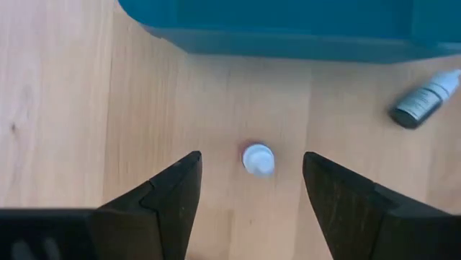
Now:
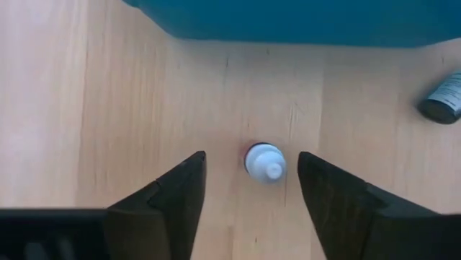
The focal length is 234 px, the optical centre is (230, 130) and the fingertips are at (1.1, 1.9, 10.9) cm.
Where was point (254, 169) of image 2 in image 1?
[250, 165]
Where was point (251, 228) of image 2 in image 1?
[247, 212]
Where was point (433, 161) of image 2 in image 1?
[400, 160]
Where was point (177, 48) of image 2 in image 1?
[187, 60]
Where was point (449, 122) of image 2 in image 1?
[412, 128]
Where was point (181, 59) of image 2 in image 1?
[191, 70]
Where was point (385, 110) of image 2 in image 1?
[362, 116]
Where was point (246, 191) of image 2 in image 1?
[243, 182]
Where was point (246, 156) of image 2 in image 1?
[243, 153]
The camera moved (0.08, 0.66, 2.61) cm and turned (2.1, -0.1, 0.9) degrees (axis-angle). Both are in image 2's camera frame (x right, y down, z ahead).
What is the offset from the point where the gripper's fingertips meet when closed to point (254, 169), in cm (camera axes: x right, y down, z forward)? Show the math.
Match in image 1: (250, 165)
Lens distortion: small
Without the rotation = (250, 165) rotated by (-2.1, 0.1, -0.9) degrees = (251, 174)
Disparity in y = 174 − 169 = 5 px, too small to triangulate
Depth by eye ≈ 11.0 cm
Right of the camera = (x − centre x) × depth ÷ focal length = (254 − 230) × 11.0 ÷ 234 = 1.1 cm
Down from the camera = (y − centre y) × depth ÷ focal length = (169 − 130) × 11.0 ÷ 234 = 1.8 cm
From the fingertips = (right, down, depth) − fingertips = (1.1, 1.8, 11.0) − (1.1, 1.9, 10.9) = (0.0, -0.1, 0.1) cm
Between the fingers? yes
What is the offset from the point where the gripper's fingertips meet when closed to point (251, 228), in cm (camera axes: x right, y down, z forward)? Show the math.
Match in image 1: (247, 212)
Lens distortion: small
Without the rotation = (247, 212) rotated by (-2.1, 0.1, -0.9) degrees = (249, 221)
Disparity in y = 221 − 228 = -7 px, too small to triangulate
Depth by eye ≈ 13.7 cm
Right of the camera = (x − centre x) × depth ÷ focal length = (251 − 230) × 13.7 ÷ 234 = 1.2 cm
Down from the camera = (y − centre y) × depth ÷ focal length = (228 − 130) × 13.7 ÷ 234 = 5.7 cm
From the fingertips = (right, down, depth) − fingertips = (1.2, 5.7, 13.7) − (1.1, 1.9, 10.9) = (0.1, 3.8, 2.8) cm
Between the fingers? no
